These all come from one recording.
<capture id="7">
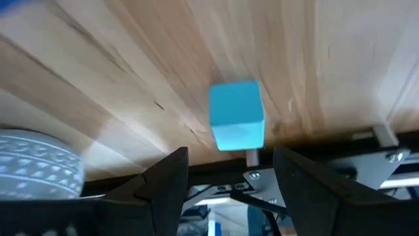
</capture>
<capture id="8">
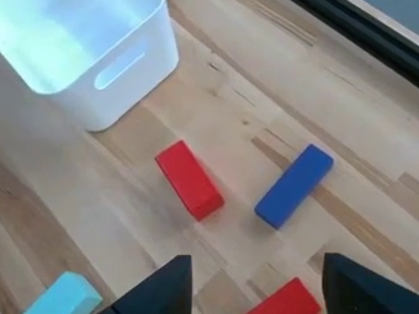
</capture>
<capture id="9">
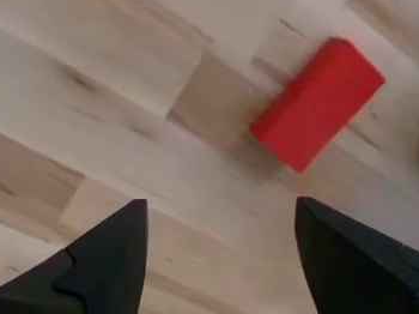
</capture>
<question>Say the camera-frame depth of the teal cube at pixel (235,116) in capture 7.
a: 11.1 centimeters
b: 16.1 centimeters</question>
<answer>a</answer>
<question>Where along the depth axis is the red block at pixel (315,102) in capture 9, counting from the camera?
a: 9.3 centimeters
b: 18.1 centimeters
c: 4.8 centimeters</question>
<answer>b</answer>
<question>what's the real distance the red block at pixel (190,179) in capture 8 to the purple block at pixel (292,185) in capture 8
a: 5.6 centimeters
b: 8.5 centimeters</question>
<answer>b</answer>
